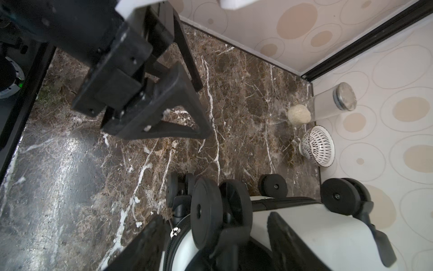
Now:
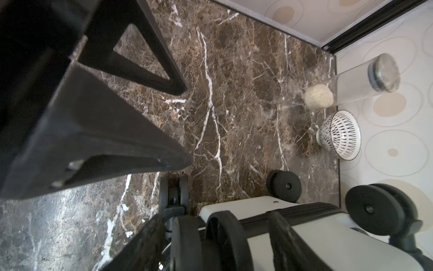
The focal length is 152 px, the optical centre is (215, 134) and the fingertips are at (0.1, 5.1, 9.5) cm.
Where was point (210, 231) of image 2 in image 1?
[224, 190]
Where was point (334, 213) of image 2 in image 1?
[313, 203]
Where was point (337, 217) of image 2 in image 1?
[315, 205]
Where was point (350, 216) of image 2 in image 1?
[324, 204]
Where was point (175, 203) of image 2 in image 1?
[183, 194]
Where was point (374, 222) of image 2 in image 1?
[341, 206]
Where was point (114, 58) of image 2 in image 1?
[156, 64]
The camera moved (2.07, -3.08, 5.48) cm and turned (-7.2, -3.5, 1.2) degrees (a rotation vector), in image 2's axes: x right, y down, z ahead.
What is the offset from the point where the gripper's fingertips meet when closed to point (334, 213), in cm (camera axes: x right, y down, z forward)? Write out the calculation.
Match in image 1: (313, 203)
Lens distortion: small
Corrected for the turn = (313, 203) rotated by (7.2, 3.5, -1.2) degrees = (323, 181)
Shift in y = 181 − 213 = -32 px
Pixels from centre = 181 − 134 = 47 px
Depth = (focal length × move down − pixels from centre × move ahead) / shift = (152 × (-3.08) − 47 × 5.48) / (-32) = (-468.16 − 257.56) / (-32) = -725.72 / (-32) = 22.7 cm
Right of the camera ≈ 17.9 cm
Down from the camera ≈ 11.1 cm
Offset = (right, down, depth) − fingertips = (17.9, 11.1, 22.7) − (0.1, 5.1, 9.5) = (17.8, 6.0, 13.2) cm
Between the fingers? no
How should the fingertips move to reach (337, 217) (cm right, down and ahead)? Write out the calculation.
Match in image 1: (315, 205)
Lens distortion: small
Corrected for the turn = (315, 205) rotated by (7.2, 3.5, -1.2) degrees = (325, 183)
Shift in y = 183 − 217 = -34 px
Pixels from centre = 183 − 134 = 49 px
Depth = (focal length × move down − pixels from centre × move ahead) / shift = (152 × (-3.08) − 49 × 5.48) / (-34) = (-468.16 − 268.52) / (-34) = -736.68 / (-34) = 21.7 cm
Right of the camera ≈ 17.5 cm
Down from the camera ≈ 11.1 cm
Offset = (right, down, depth) − fingertips = (17.5, 11.1, 21.7) − (0.1, 5.1, 9.5) = (17.4, 6.0, 12.2) cm
Between the fingers? no
